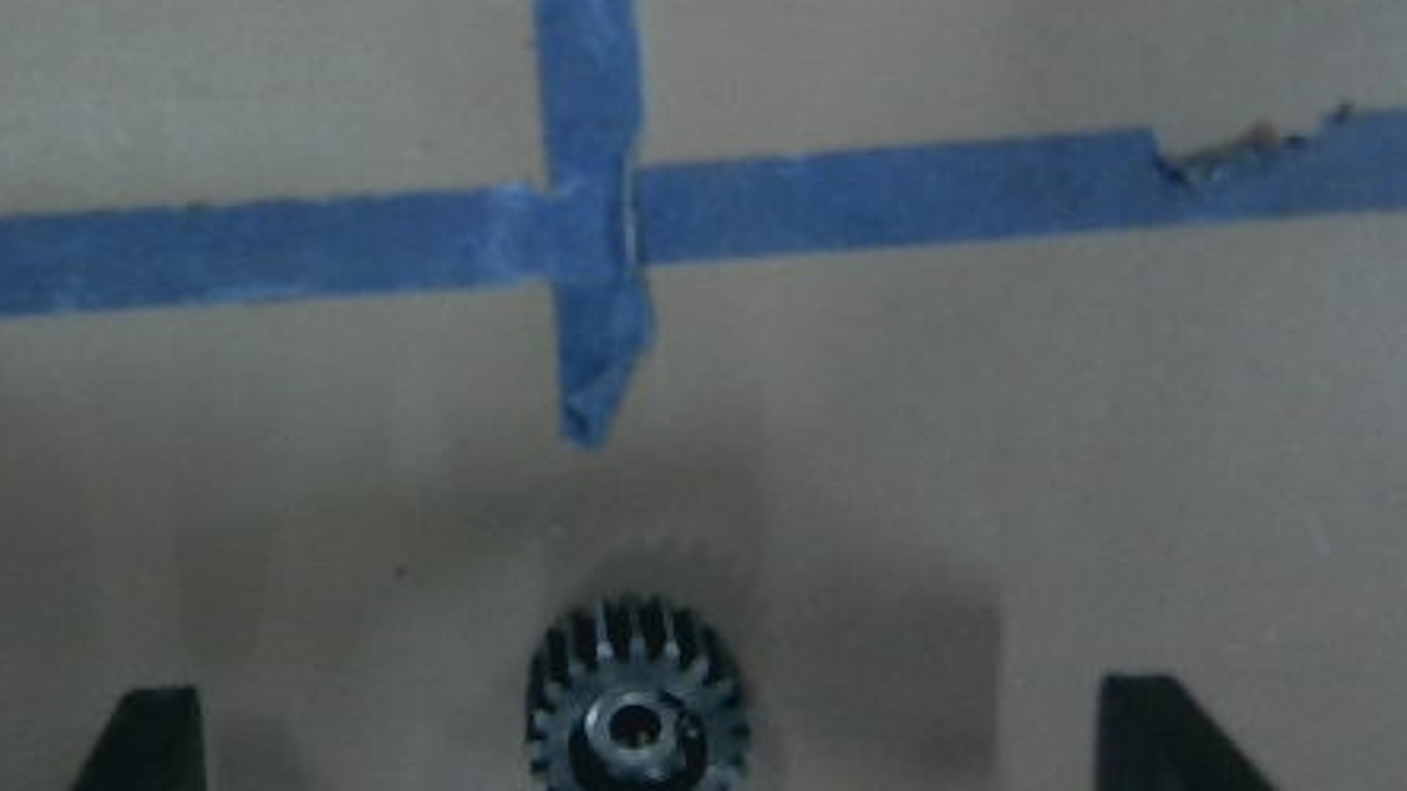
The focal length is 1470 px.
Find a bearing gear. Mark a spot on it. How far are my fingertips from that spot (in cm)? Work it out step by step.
Where the fingertips would meet: pixel (640, 713), depth ≈ 16.0 cm
Bearing gear: pixel (633, 706), depth ≈ 14.6 cm
Forward = object depth − fingertip depth = 14.6 − 16.0 = -1.4 cm
Right of the fingertips ≈ -0.2 cm
Down from the fingertips ≈ -0.6 cm
Straight-line distance = √(forward² + right² + down²) = √((-1.4)² + (-0.2)² + (-0.6)²) = 1.5 cm
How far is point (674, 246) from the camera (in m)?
0.145
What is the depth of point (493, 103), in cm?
14.2
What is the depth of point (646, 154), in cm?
14.3
